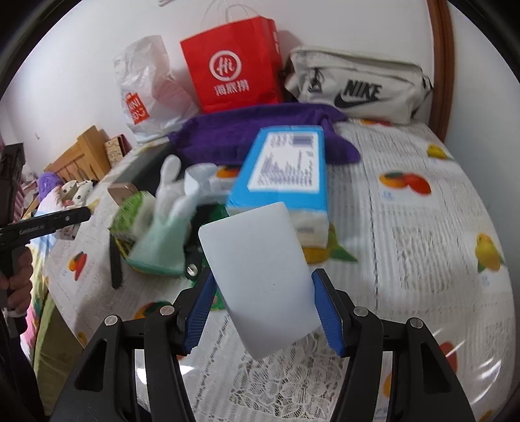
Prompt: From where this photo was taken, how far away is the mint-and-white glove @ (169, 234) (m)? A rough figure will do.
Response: Estimated at 0.18 meters.

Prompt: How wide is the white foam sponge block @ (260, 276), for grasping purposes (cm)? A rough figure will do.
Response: About 5 centimeters.

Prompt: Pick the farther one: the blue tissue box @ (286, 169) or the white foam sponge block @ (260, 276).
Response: The blue tissue box is the more distant one.

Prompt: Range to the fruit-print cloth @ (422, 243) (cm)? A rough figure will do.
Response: About 16 centimeters.

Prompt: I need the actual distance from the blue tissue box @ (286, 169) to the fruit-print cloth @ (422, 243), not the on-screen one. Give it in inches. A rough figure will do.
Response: It comes to 7 inches.

